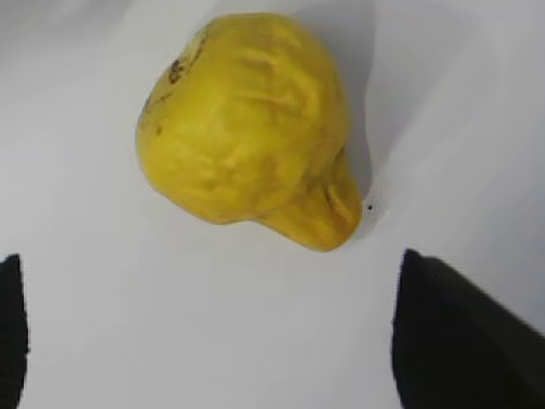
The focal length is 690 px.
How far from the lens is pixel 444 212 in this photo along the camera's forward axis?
0.871 feet

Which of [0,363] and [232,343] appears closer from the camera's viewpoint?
[0,363]

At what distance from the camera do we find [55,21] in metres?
0.271

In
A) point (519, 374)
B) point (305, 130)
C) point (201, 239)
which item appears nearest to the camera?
point (519, 374)

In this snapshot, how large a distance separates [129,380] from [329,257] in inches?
3.74

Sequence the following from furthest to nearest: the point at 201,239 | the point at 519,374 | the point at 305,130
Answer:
the point at 201,239, the point at 305,130, the point at 519,374

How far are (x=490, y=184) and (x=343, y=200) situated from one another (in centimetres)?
6.0

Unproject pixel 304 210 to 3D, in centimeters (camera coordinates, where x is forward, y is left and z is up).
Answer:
(23.4, -1.1, -0.2)

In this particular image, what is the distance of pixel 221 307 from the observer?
10.85 inches

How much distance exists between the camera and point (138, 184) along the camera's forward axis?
27.4 centimetres

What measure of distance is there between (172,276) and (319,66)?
0.361 feet

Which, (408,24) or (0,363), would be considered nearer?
(0,363)

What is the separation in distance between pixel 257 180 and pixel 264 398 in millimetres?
106

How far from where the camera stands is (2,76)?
0.903ft

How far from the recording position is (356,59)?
10.34 inches

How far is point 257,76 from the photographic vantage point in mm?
203

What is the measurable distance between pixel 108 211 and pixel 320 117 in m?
0.109

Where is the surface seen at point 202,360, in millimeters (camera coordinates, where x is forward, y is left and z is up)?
(278, 28, -62)

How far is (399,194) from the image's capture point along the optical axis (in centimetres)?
26.6

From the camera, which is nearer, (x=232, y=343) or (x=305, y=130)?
(x=305, y=130)

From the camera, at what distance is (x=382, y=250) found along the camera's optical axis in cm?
26.9

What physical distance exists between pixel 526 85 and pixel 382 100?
0.167 ft

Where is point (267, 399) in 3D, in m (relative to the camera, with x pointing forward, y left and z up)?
(0.277, 0.002, -0.076)
